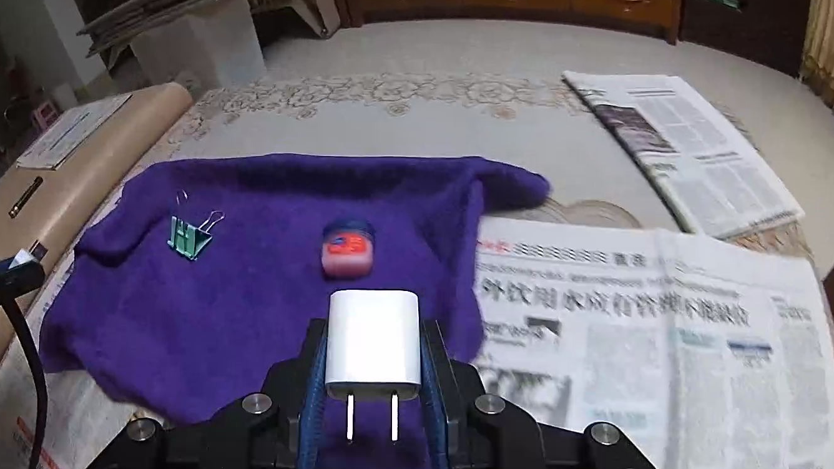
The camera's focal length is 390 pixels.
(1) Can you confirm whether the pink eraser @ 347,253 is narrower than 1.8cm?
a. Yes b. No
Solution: b.
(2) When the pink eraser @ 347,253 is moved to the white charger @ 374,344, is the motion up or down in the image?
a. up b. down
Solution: b.
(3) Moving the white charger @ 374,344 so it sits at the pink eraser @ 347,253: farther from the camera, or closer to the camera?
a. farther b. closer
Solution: a.
